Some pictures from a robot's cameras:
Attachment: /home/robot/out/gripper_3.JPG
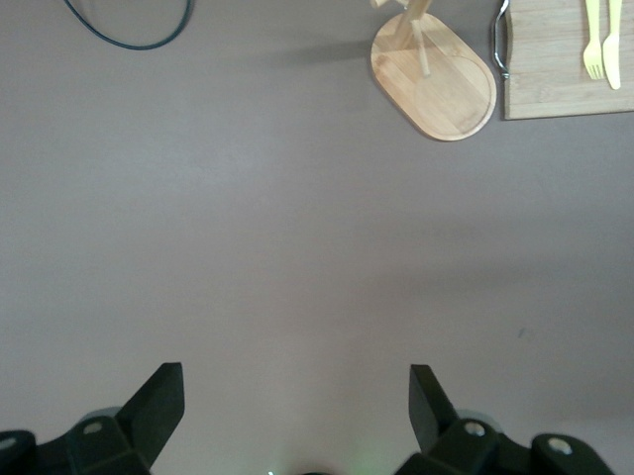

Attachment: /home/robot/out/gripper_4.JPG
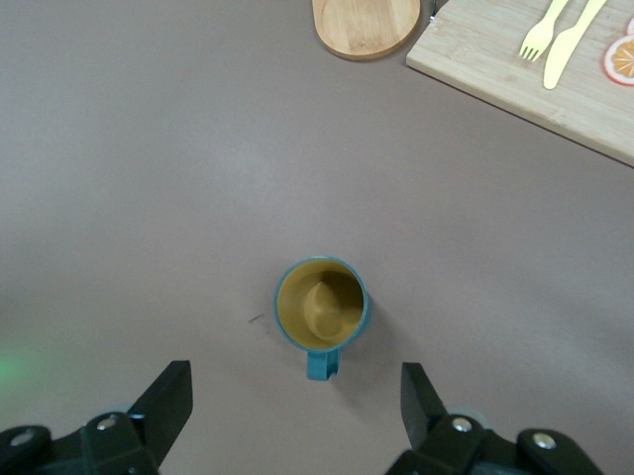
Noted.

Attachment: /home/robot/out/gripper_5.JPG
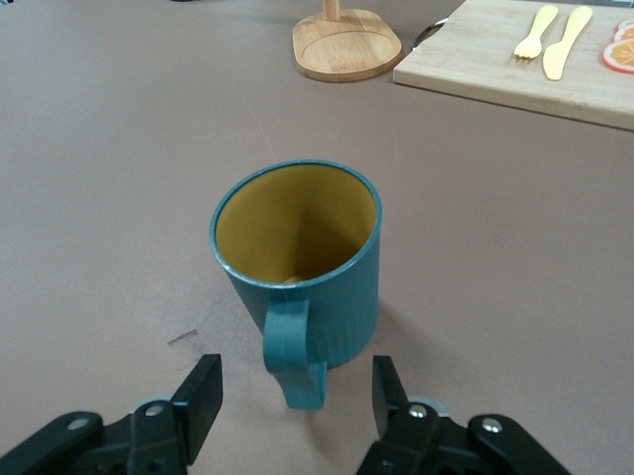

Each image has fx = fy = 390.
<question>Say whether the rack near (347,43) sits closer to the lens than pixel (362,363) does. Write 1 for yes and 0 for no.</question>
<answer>0</answer>
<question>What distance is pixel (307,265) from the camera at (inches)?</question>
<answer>That's 10.6 inches.</answer>
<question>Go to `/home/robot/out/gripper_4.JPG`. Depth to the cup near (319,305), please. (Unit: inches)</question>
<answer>Maybe 16.8 inches.</answer>
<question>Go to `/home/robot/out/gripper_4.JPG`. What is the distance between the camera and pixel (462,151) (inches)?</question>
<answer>Depth: 17.2 inches.</answer>
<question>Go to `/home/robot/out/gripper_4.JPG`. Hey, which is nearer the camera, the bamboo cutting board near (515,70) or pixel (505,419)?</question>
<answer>pixel (505,419)</answer>
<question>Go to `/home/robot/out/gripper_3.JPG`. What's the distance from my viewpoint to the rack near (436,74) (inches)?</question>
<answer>About 23.3 inches.</answer>
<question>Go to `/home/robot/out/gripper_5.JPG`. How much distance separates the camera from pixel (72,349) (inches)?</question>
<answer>Estimated at 10.3 inches.</answer>
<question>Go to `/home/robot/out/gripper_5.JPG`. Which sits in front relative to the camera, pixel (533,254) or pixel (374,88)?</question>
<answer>Pixel (533,254).</answer>
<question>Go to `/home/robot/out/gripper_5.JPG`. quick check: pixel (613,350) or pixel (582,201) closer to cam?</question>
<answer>Should be pixel (613,350).</answer>
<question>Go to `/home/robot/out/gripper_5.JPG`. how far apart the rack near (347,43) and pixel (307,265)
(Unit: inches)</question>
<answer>That's roughly 14.8 inches.</answer>
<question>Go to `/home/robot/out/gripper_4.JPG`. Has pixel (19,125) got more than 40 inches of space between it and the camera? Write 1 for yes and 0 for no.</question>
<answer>0</answer>
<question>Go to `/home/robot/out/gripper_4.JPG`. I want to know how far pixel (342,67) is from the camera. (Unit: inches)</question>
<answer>Roughly 19.6 inches.</answer>
